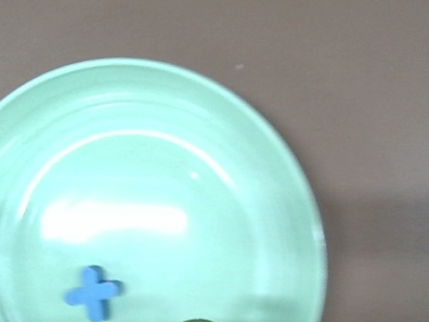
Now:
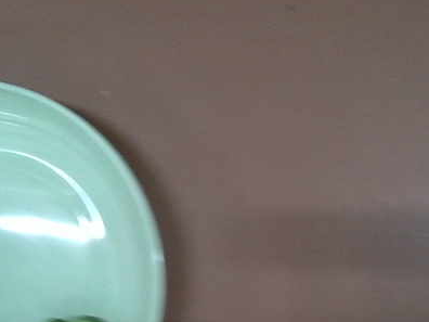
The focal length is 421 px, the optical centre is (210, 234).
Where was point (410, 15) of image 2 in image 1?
out of view
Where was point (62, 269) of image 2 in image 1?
[201, 254]
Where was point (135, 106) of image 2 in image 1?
[273, 77]
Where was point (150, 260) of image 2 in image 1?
[306, 240]
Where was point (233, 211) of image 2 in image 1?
[385, 185]
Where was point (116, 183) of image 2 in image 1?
[264, 159]
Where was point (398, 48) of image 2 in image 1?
out of view
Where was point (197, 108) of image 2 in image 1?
[341, 75]
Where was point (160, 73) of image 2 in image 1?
[299, 38]
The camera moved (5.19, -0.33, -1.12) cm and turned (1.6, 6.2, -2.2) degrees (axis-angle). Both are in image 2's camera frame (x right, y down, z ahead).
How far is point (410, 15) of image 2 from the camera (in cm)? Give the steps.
Same point in image 1: out of view, so can't triangulate
Depth ≈ 22.0 cm
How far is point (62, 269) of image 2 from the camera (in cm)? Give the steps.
Same point in image 1: (201, 254)
Lens distortion: small
Without the rotation = (201, 254) rotated by (-1.6, -6.2, 2.2) degrees = (154, 265)
Shift in x = 154 - 62 = 92 px
Pixels from centre = 154 - 210 = -56 px
Depth = (focal length · move right - pixels from centre · move ahead) / shift = (421 · 5.19 - (-56) · (-1.12)) / 92 = (2184.99 - 62.72) / 92 = 2122.27 / 92 = 23.1 cm
